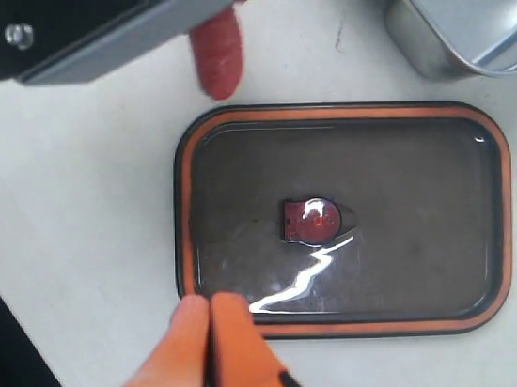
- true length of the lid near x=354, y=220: 22.6 centimeters
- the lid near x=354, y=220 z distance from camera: 31.6 centimeters
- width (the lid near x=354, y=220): 15.2 centimeters
